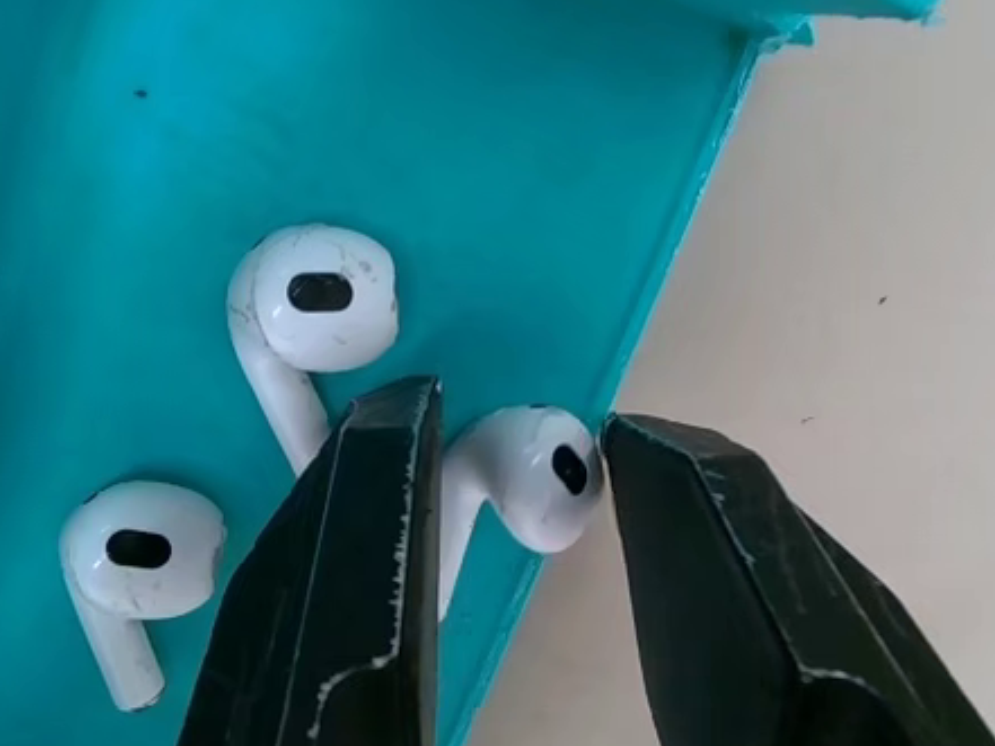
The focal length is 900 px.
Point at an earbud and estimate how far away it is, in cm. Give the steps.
Location: (143, 542)
Edges: (62, 552), (184, 614)
Size in pixels = √((184 − 62)² + (614 − 552)²) = 137 px
Physical size ≈ 1.5 cm
Depth = focal length × physical size / size in pixels = 900 × 1.5 / 137 = 9.9 cm
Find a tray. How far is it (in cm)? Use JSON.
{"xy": [138, 57], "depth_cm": 9.0}
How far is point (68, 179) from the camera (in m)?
0.092
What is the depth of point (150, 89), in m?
0.091
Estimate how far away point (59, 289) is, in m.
0.096
